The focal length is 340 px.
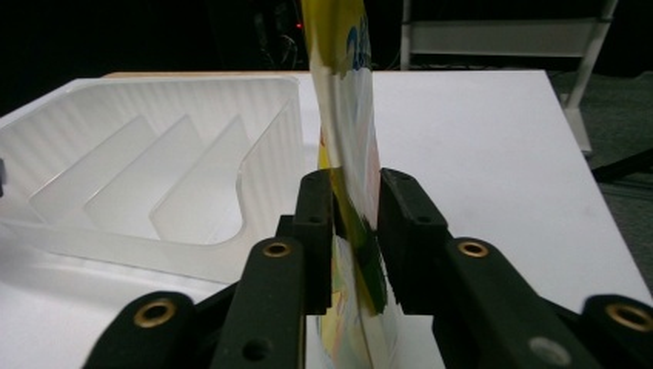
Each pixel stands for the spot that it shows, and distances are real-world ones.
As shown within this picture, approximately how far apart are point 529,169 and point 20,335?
396 mm

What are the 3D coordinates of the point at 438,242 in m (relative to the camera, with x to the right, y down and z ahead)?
(0.025, 0.013, 0.074)

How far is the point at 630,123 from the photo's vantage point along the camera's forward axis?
4.489ft

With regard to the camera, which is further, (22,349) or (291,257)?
(22,349)

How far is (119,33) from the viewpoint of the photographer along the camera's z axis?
1311 mm

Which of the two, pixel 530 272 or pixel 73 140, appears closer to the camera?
pixel 530 272

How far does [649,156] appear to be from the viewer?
40.05 inches

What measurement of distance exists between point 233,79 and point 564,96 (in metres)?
1.760

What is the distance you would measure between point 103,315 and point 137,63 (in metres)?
1.467

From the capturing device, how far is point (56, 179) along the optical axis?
28.4 centimetres

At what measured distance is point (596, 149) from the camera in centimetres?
127.4

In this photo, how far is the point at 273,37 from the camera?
1.858m

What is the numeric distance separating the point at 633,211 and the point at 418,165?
1145 mm

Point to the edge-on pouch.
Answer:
(345, 99)

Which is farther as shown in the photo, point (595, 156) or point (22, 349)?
point (595, 156)

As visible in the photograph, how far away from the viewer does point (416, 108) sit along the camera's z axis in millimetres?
381

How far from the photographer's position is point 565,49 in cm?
139.0

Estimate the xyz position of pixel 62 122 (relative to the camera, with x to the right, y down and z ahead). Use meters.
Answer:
(-0.238, -0.056, 0.300)
